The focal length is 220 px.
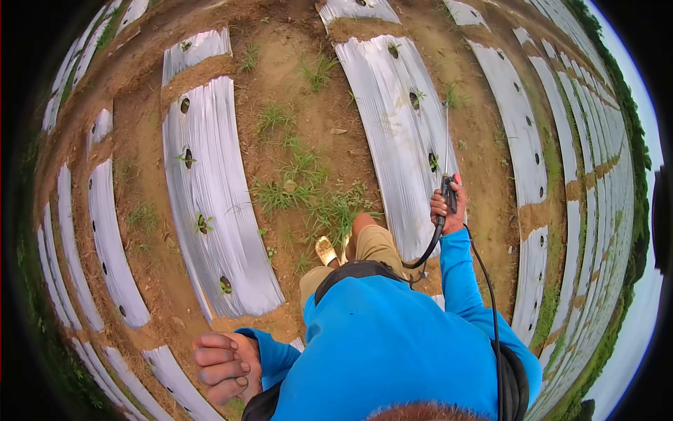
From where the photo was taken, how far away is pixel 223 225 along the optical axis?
1.104 m

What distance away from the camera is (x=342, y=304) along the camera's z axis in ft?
1.378

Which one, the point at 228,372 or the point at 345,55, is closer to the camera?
the point at 228,372

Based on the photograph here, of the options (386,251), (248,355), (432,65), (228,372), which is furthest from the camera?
(432,65)

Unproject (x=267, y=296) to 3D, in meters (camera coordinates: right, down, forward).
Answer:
(-0.448, 0.462, 1.189)

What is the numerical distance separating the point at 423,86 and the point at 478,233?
4.052 feet

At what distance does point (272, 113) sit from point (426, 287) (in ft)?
5.082

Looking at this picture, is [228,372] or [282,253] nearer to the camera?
[228,372]

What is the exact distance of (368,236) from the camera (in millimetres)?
747

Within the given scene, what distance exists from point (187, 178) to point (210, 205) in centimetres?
24.7

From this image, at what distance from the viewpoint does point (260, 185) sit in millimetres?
1251

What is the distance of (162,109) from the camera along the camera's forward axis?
102.6 cm

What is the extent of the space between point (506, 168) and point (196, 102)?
2.545 meters

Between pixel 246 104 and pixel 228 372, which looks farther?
pixel 246 104

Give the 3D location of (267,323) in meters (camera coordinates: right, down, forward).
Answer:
(-0.472, 0.669, 1.215)

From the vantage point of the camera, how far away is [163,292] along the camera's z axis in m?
1.251

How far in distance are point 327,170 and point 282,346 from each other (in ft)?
3.674

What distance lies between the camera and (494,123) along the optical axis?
4.734 ft

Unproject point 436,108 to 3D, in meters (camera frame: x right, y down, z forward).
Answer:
(0.635, -0.745, 1.198)

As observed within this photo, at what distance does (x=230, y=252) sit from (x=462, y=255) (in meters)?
1.142

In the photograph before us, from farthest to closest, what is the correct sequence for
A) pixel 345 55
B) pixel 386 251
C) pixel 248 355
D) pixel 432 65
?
pixel 432 65, pixel 345 55, pixel 386 251, pixel 248 355

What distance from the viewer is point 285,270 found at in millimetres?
1310

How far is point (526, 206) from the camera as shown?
1.503 meters
